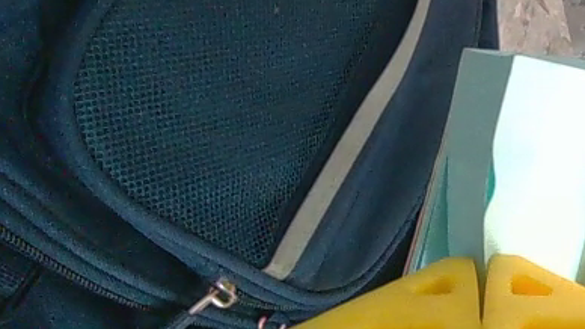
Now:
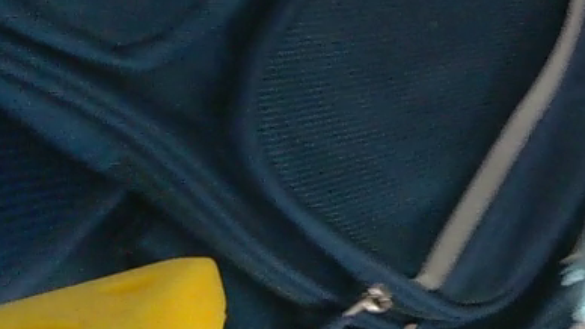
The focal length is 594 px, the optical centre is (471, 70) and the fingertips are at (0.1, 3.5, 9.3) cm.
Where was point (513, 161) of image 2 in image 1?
[364, 147]
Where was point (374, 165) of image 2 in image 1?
[215, 154]
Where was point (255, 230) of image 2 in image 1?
[75, 229]
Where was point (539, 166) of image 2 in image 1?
[389, 151]
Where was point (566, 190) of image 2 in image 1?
[418, 174]
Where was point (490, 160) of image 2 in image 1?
[341, 147]
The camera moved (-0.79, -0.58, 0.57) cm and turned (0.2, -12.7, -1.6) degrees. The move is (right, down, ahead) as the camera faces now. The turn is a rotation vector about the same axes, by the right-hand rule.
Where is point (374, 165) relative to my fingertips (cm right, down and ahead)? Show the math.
Same point in image 1: (215, 154)
Lens distortion: small
Without the rotation = (215, 154) rotated by (-0.2, 12.7, 1.6) degrees = (358, 146)
Shift in y = 146 - 165 = -19 px
Pixels from centre = 146 - 70 = 76 px
Depth = (focal length · move down - pixels from centre · move ahead) / shift = (594 · (-0.58) - 76 · 0.57) / (-19) = (-344.52 - 43.32) / (-19) = -387.84 / (-19) = 20.4 cm
Right of the camera = (x - centre x) · depth / focal length = (374 - 471) · 20.4 / 594 = -3.3 cm
Down from the camera = (y - centre y) · depth / focal length = (165 - 70) · 20.4 / 594 = 3.3 cm
Offset = (right, down, depth) - fingertips = (-3.3, 3.3, 20.4) - (0.1, 3.5, 9.3) = (-3.4, -0.2, 11.1) cm
If I closed now, would that point be between the fingertips? no
